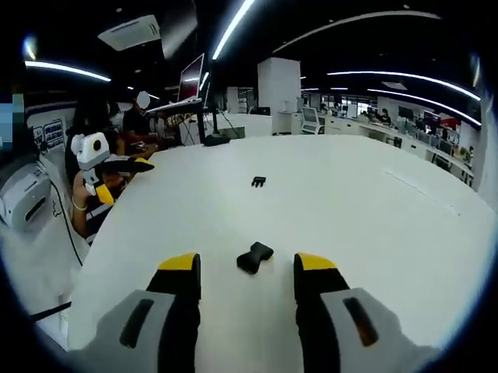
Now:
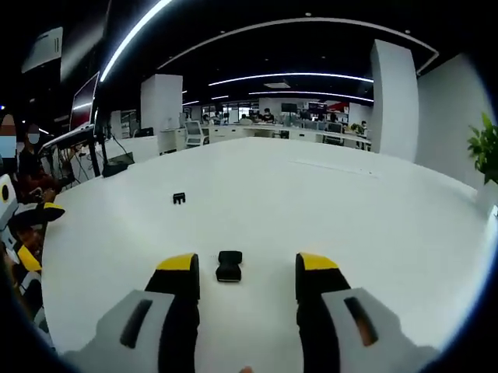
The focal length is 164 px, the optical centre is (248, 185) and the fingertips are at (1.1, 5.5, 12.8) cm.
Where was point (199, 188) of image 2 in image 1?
[282, 176]
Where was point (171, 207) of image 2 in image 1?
[248, 188]
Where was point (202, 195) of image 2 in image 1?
[281, 184]
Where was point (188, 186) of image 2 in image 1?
[274, 172]
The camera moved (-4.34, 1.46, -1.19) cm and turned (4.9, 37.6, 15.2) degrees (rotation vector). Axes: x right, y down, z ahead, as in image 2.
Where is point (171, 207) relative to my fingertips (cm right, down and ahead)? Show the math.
Match in image 1: (248, 188)
Lens distortion: too large to triangulate
Depth ≈ 21.9 cm
Right of the camera ≈ -11.2 cm
Down from the camera ≈ 3.2 cm
Offset = (right, down, depth) − fingertips = (-11.2, 3.2, 21.9) − (1.1, 5.5, 12.8) = (-12.3, -2.3, 9.1) cm
Between the fingers? no
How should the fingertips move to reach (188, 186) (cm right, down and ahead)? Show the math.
Match in image 1: (274, 172)
Lens distortion: too large to triangulate
Depth ≈ 29.3 cm
Right of the camera ≈ -11.2 cm
Down from the camera ≈ 0.0 cm
Offset = (right, down, depth) − fingertips = (-11.2, 0.0, 29.3) − (1.1, 5.5, 12.8) = (-12.3, -5.5, 16.5) cm
Between the fingers? no
